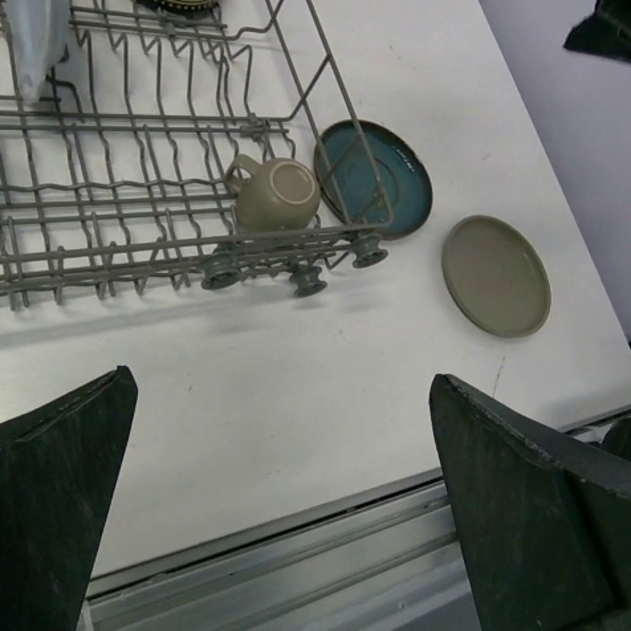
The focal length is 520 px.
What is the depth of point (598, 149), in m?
0.69
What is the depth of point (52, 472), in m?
0.10
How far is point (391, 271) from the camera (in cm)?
51.8
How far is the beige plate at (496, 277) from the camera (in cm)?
56.8
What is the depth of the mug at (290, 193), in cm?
43.2
